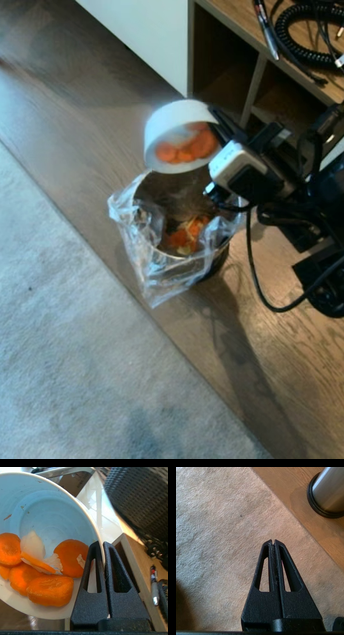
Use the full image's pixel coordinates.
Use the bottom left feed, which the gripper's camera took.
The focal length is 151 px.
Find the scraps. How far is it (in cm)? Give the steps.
Position in the image: (47, 588)
Opposite edges: (27, 597), (41, 538)
Apparent size = √((41 − 27)² + (597 − 538)²) = 61 px
Actual size ≈ 6.3 cm
Depth = focal length × actual size / apparent size = 151 × 6.3 / 61 = 15.6 cm
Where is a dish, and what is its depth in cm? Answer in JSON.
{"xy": [33, 509], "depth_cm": 15.7}
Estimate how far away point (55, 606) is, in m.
0.156
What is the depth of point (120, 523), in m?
0.455
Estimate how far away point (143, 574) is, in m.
0.314
